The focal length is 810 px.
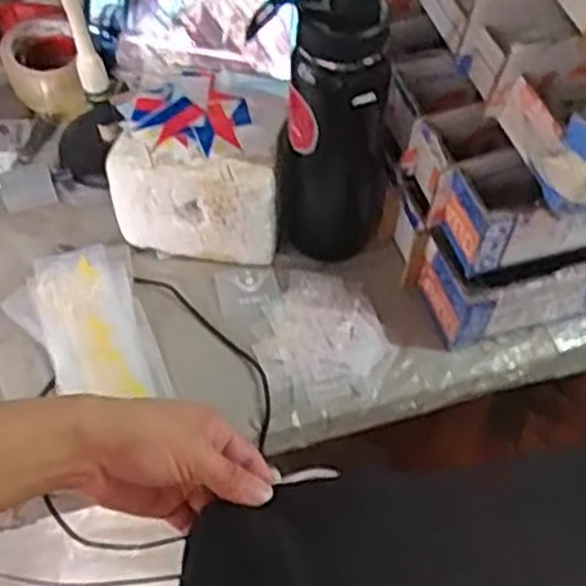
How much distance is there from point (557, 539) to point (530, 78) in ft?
1.160

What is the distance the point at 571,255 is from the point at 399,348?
0.170 m

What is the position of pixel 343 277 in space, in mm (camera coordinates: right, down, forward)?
(48, -15, 771)

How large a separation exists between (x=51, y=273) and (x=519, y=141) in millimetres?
446

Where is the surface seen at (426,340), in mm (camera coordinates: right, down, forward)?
(123, 43, 742)

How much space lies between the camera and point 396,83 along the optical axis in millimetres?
710

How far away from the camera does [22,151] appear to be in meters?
0.879

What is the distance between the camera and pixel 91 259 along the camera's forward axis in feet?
2.595

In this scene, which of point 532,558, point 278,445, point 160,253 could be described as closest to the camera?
point 532,558

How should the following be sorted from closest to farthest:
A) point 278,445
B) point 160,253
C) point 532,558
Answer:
point 532,558 → point 278,445 → point 160,253

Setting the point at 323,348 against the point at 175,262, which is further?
the point at 175,262

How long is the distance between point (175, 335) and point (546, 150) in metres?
0.370

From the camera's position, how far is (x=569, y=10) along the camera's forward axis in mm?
635

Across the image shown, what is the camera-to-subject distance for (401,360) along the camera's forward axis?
2.359 feet

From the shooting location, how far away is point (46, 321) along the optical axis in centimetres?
74.1

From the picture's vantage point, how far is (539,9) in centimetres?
64.0

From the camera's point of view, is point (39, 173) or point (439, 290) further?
point (39, 173)

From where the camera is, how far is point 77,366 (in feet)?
2.377

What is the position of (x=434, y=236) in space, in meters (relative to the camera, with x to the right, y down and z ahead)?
(0.125, -0.050, 0.710)

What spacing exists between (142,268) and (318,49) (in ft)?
0.985

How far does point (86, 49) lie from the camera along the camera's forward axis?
2.513ft

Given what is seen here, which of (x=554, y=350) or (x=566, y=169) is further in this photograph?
(x=554, y=350)

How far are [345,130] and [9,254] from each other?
35.3cm
